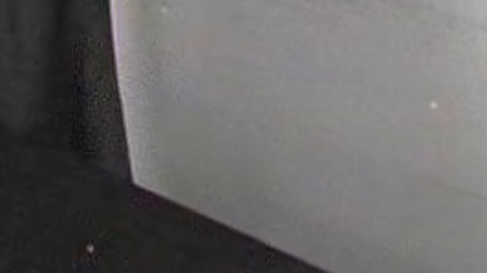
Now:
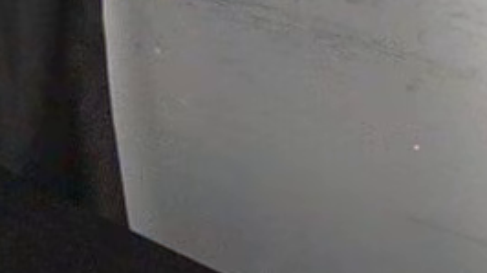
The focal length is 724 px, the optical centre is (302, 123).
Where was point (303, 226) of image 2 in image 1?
[313, 189]
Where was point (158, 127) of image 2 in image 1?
[164, 89]
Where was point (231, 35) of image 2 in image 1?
out of view
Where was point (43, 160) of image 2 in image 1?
[46, 121]
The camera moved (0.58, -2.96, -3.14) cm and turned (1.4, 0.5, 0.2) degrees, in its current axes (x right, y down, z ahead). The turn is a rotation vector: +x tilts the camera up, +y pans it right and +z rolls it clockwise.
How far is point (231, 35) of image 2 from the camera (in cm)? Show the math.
In image 1: out of view, so can't triangulate
Estimated depth ~ 92.6 cm
